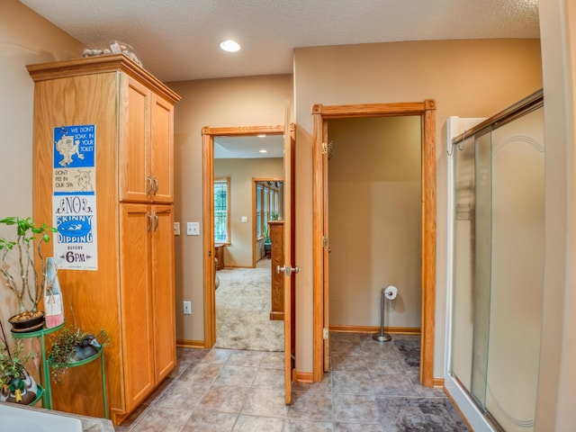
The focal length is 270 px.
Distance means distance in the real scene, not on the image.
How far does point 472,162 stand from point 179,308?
2.73 meters

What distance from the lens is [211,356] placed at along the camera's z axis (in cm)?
246

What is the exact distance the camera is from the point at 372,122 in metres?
2.92

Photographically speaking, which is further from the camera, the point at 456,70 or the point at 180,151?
the point at 180,151

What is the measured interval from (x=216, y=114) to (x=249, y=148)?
2644mm

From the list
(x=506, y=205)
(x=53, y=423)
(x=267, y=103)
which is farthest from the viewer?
(x=267, y=103)

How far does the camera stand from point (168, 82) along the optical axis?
263 centimetres

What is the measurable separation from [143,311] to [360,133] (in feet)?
8.49

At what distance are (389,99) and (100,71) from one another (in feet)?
6.21

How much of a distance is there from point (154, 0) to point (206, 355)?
2.71 meters

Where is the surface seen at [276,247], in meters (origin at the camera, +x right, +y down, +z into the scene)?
(-0.13, 0.37, 3.22)

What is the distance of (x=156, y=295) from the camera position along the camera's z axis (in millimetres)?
1893

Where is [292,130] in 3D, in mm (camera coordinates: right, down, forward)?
(31, -656, 2064)

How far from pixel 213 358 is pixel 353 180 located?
7.32ft

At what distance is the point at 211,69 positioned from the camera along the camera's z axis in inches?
94.7

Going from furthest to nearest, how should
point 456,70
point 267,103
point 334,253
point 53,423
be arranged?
point 334,253
point 267,103
point 456,70
point 53,423

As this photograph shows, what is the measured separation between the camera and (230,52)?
2.14 m

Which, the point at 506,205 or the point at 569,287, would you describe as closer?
the point at 569,287

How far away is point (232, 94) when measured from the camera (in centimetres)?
256

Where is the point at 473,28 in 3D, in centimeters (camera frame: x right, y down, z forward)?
(128, -129, 187)

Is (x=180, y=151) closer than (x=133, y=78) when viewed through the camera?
No

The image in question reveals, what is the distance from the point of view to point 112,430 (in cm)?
78

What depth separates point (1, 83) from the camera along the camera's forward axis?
1473 millimetres
